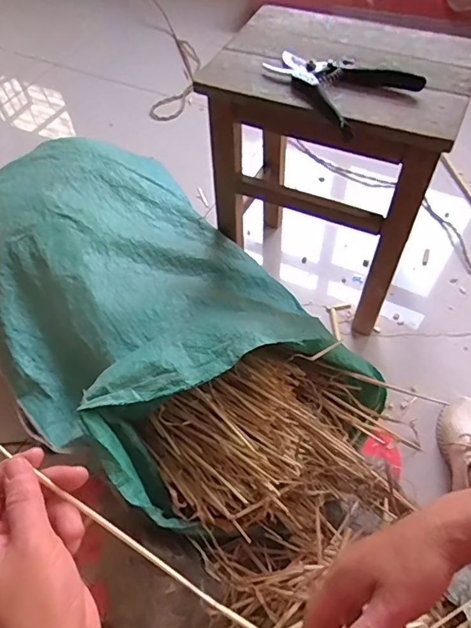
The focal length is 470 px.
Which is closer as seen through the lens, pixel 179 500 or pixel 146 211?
pixel 179 500

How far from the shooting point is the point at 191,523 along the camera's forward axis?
591mm

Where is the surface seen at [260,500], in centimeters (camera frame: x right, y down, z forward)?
(3.2, 24.1, 60.1)

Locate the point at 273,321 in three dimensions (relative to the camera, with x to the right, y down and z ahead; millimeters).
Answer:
(52, 10, 638)

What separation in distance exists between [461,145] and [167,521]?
1532 millimetres

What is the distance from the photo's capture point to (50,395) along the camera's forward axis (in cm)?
71.0

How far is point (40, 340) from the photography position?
0.755 metres

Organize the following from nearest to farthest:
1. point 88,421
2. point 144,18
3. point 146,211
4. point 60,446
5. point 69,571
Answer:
point 69,571 < point 88,421 < point 60,446 < point 146,211 < point 144,18

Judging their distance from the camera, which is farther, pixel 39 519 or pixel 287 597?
pixel 287 597

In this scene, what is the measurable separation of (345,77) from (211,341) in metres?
0.388

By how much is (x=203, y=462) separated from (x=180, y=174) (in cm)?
84.0

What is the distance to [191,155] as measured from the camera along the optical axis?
118.8cm

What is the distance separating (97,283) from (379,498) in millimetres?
518

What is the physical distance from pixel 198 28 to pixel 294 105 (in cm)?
134.9

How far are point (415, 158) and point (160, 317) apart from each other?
0.403m

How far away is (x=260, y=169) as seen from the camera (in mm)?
957

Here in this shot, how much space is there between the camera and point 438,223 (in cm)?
110.2

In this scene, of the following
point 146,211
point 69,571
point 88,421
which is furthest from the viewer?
point 146,211

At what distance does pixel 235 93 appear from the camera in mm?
628

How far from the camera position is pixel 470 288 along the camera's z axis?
0.978m

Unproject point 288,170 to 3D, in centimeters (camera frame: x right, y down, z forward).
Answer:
(14.7, -39.6, 128.9)

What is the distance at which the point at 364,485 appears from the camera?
25.21 inches

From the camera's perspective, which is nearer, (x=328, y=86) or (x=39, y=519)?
(x=39, y=519)
